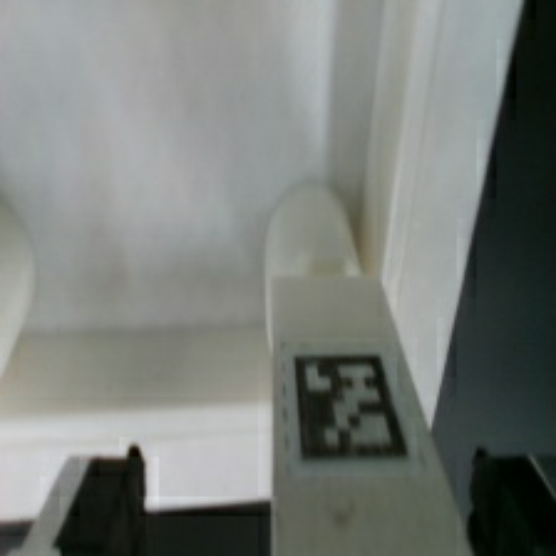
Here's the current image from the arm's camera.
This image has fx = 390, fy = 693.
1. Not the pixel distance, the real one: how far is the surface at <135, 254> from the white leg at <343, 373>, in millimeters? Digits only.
86
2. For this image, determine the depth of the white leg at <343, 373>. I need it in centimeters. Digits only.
8.8
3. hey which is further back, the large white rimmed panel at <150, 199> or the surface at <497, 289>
surface at <497, 289>
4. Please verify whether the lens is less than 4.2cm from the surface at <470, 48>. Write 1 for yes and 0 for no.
0
